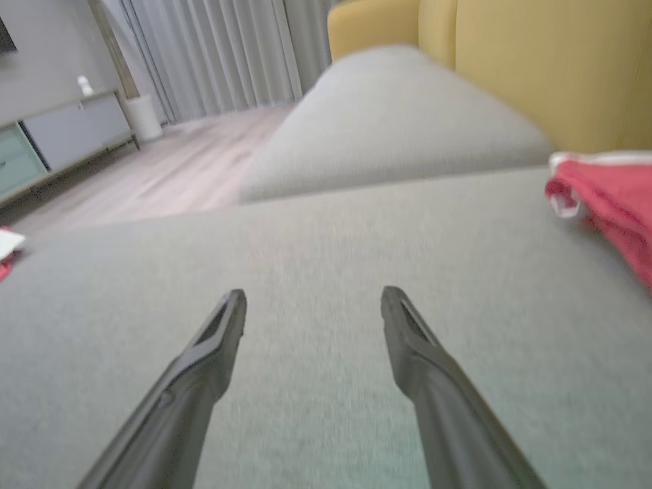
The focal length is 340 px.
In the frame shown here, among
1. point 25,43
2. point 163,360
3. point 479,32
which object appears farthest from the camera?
point 25,43

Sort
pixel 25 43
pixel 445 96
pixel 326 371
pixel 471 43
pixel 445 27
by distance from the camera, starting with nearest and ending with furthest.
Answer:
pixel 326 371, pixel 445 96, pixel 471 43, pixel 445 27, pixel 25 43

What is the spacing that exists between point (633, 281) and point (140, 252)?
397 millimetres

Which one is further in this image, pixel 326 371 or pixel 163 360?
pixel 163 360

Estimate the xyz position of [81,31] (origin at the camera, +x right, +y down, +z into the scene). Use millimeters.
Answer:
(-2071, -1814, 2793)

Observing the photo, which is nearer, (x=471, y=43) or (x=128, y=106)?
(x=471, y=43)

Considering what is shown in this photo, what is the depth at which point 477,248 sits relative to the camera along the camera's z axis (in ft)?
0.82

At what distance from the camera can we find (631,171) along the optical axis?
0.23 m

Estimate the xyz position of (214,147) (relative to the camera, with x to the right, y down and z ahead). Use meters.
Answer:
(-0.810, -0.707, 2.455)

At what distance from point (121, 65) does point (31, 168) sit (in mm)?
1489

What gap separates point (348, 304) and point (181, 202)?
5.180 feet

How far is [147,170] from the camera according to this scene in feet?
7.31

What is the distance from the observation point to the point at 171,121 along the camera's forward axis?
3.83 metres

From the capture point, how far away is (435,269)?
23.4 centimetres

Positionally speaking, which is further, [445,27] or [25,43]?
[25,43]

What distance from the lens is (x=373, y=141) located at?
23.73 inches

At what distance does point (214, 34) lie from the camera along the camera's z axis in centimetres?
335.6

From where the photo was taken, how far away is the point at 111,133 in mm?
2584

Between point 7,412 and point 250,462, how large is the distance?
0.17 meters

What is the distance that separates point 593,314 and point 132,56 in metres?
4.29

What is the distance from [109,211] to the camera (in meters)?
1.67

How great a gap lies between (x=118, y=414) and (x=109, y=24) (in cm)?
377.0

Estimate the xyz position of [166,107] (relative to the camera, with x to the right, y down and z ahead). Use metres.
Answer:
(-1.784, -1.530, 3.758)
